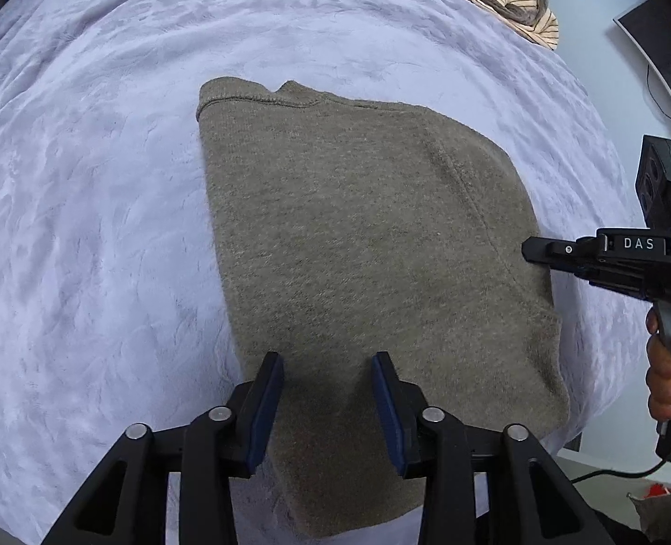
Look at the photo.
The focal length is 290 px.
Can you tell how far the olive-brown knit sweater at (362, 266) is from the camera in centimeters? Just the number. Answer: 16.2
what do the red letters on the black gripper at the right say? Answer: the letters on that gripper are white, not red, and they say das.
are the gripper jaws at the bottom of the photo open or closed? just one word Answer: open
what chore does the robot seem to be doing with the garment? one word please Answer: folding
need distance the surface at (278, 458) to the olive-brown knit sweater at (362, 266)
Measure in centimeters. Just the number. Answer: 11.9
